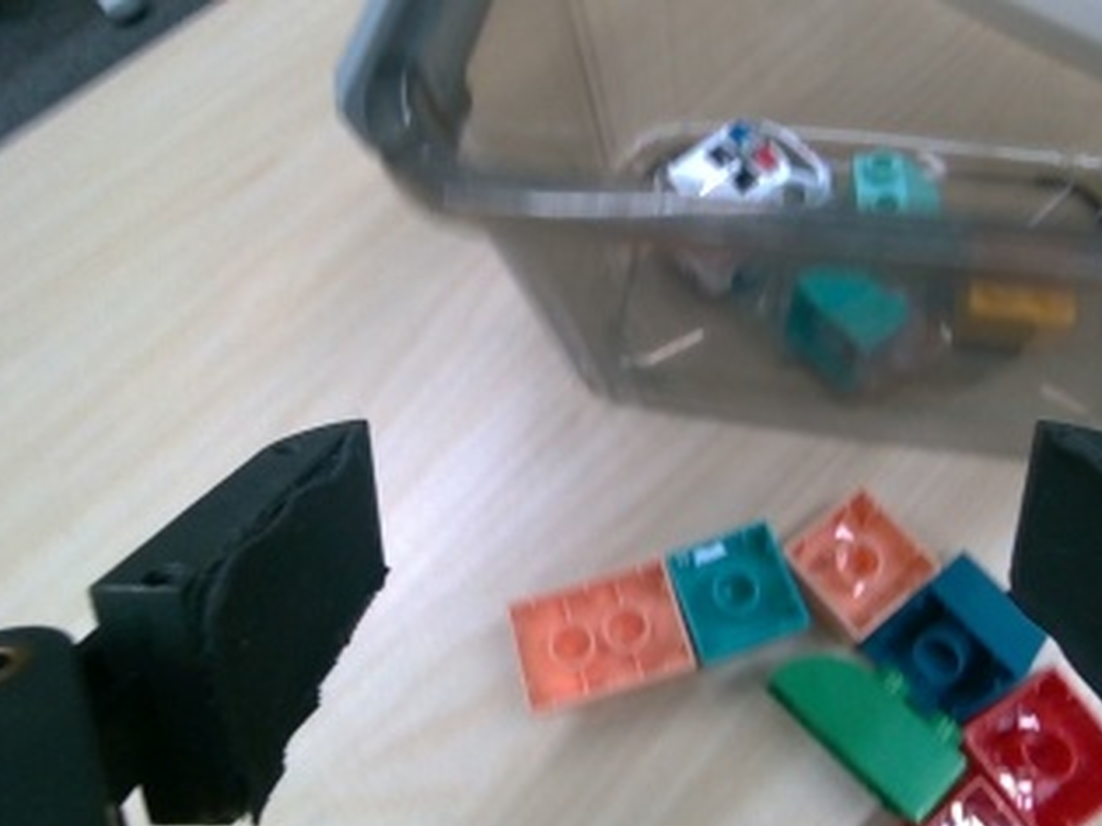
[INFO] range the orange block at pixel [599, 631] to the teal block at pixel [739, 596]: 42mm
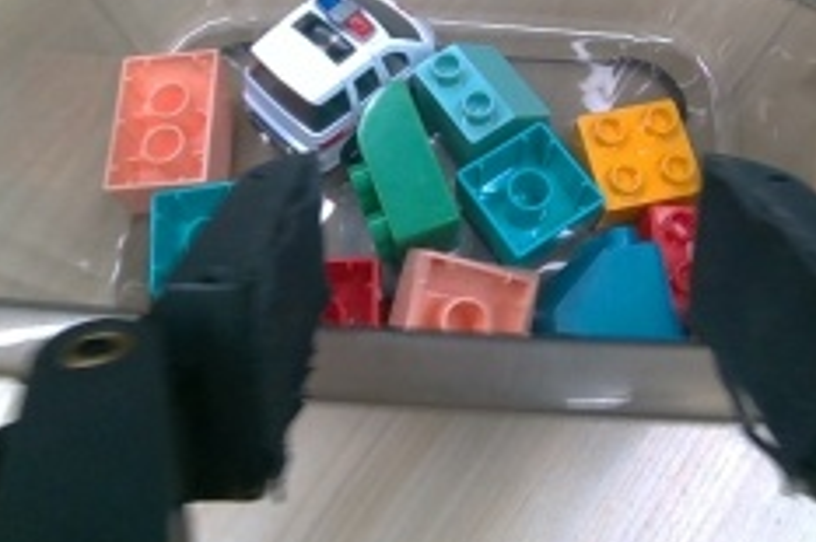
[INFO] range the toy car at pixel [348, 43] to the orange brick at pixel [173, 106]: 62mm
